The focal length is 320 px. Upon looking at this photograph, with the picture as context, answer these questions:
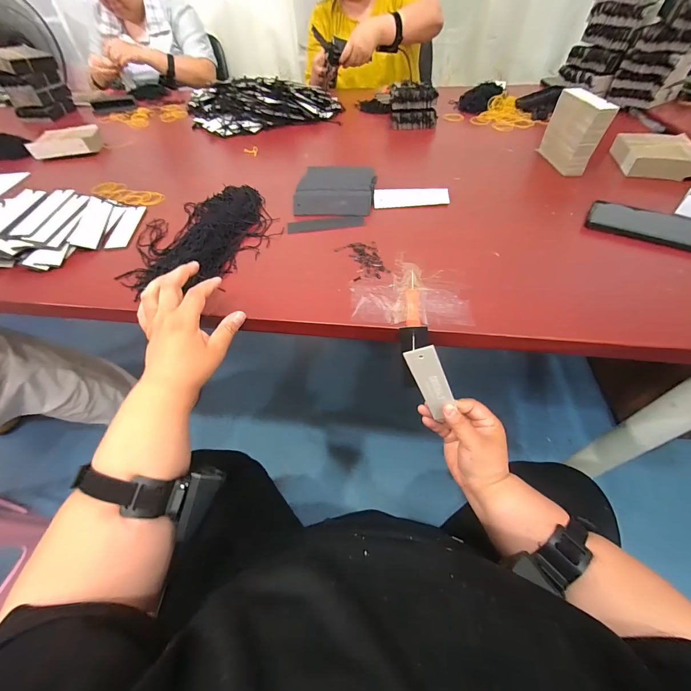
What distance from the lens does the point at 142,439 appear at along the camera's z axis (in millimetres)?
317

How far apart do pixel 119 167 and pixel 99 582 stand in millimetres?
879

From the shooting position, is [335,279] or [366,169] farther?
[366,169]

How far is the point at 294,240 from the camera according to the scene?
19.77 inches

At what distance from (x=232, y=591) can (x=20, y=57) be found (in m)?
1.393

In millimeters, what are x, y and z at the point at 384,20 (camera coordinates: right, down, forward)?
(110, -916, 897)

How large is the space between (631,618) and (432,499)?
63.1 cm

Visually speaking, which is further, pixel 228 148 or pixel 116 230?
pixel 228 148

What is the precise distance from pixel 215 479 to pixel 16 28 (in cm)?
235.5

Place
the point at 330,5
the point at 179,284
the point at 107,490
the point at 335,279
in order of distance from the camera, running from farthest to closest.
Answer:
1. the point at 330,5
2. the point at 335,279
3. the point at 179,284
4. the point at 107,490

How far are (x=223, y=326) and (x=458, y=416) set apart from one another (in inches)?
11.81

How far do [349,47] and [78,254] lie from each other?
0.942 meters

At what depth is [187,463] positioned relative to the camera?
0.349 m

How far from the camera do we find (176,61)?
1195 mm

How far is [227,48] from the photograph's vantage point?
1.566m

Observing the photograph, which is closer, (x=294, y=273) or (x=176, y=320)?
(x=176, y=320)

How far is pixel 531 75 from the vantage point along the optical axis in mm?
1417

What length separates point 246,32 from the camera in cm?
156.0

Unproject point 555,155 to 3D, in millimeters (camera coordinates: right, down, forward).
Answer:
(396, -357, 598)

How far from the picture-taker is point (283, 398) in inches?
43.20

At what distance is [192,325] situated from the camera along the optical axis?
34.7 cm

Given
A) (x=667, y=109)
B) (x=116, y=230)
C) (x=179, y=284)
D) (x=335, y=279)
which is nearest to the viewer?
(x=179, y=284)

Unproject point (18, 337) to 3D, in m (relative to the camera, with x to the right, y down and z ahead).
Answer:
(-0.742, -0.018, 0.722)
